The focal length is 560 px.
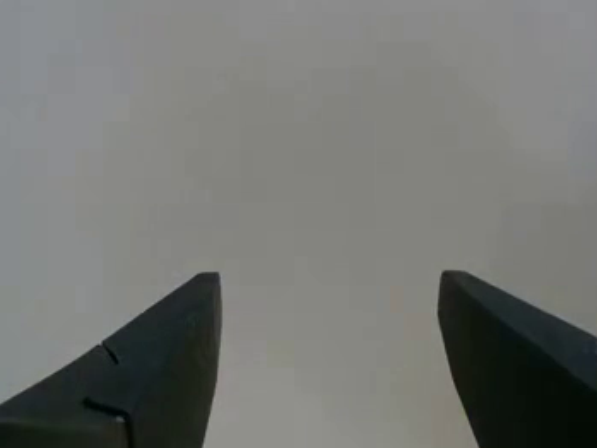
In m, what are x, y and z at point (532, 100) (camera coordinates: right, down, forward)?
(0.084, -0.044, 0.199)

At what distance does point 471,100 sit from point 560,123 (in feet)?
0.109

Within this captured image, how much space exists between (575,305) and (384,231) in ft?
0.248

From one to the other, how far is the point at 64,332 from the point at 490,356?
16.5cm

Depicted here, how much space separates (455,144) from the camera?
7.86 inches

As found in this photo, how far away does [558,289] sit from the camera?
0.205 meters

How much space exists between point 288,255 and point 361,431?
71 mm

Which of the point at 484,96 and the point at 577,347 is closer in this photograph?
the point at 577,347

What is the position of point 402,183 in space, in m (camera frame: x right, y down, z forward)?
(0.037, -0.015, 0.201)

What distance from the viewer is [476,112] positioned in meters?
0.199

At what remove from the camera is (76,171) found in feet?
0.651

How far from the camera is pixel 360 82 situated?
0.647ft

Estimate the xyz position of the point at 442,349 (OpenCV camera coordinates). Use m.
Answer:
(0.052, 0.046, 0.206)

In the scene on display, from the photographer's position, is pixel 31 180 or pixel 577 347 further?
pixel 31 180

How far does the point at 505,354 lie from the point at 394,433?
139mm

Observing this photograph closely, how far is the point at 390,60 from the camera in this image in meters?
0.197

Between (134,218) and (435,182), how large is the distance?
0.109 m

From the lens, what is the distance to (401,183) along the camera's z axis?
0.201 m

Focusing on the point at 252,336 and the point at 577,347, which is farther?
the point at 252,336

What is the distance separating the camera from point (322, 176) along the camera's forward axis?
0.656 ft

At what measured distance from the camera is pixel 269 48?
0.642 ft
